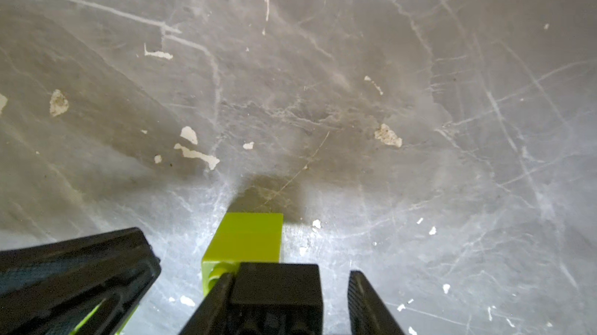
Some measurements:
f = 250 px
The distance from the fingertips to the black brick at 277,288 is 20 mm.
